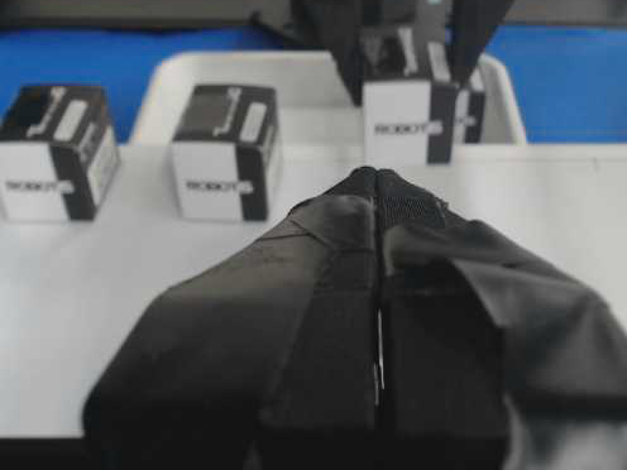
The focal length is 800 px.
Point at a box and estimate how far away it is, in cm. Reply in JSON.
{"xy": [57, 135], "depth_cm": 41.4}
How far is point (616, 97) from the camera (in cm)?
69.5
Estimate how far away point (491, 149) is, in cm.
51.1
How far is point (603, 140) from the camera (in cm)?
64.2
